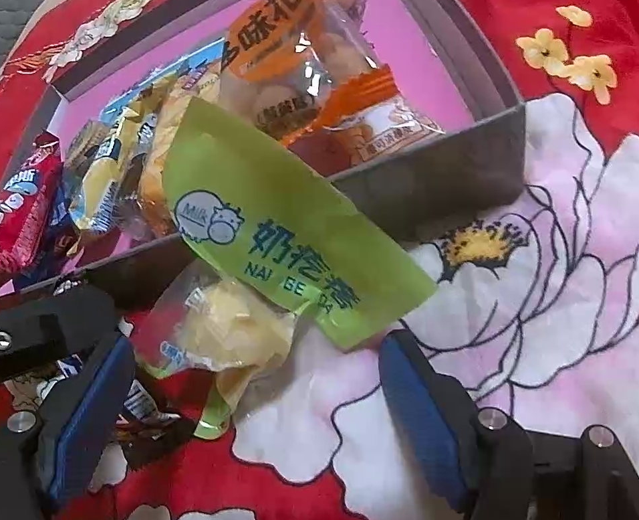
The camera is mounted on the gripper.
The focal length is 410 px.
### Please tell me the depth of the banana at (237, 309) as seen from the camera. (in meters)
not in view

### What's the range from the camera to the spot at pixel (591, 108) in meters?
0.118

### Find the green milk-snack packet. Give the pixel, then the depth in meters.
(291, 240), 0.115 m

### Could you estimate how far the spot at pixel (412, 203) is from the camera in meters?
0.121

